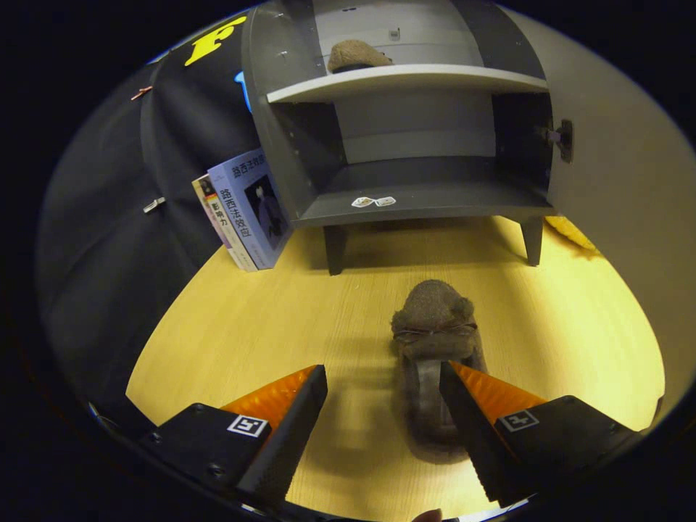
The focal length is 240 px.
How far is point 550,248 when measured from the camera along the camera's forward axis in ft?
1.065

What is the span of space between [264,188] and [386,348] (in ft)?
1.320

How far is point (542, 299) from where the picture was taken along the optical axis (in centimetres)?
25.4

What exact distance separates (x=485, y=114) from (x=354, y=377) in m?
0.613

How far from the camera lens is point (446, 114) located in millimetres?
390

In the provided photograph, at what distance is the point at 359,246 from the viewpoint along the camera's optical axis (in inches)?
17.84

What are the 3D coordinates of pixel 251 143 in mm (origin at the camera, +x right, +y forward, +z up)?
(-307, 604, 408)

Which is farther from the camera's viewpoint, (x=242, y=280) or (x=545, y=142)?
(x=242, y=280)

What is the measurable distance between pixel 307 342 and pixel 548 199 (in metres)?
0.397

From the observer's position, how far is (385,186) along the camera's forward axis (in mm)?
349

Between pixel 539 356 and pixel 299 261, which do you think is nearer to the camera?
pixel 539 356

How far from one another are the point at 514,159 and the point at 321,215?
0.370 metres

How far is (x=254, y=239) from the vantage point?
1.377ft

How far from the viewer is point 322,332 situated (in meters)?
0.308

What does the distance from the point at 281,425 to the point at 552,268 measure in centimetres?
43.3

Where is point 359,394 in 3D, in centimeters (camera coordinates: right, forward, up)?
(0.8, 22.2, -16.6)

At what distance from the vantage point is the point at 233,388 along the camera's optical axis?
249mm

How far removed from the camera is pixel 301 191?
0.313 meters

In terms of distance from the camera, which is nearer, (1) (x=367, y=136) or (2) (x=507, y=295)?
(2) (x=507, y=295)

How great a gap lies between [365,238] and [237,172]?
28.8 cm

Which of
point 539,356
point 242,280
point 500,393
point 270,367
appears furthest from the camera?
point 242,280

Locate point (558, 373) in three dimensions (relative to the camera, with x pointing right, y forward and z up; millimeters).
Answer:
(238, 162, -149)

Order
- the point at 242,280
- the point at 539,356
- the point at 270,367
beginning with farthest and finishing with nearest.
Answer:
the point at 242,280 → the point at 270,367 → the point at 539,356
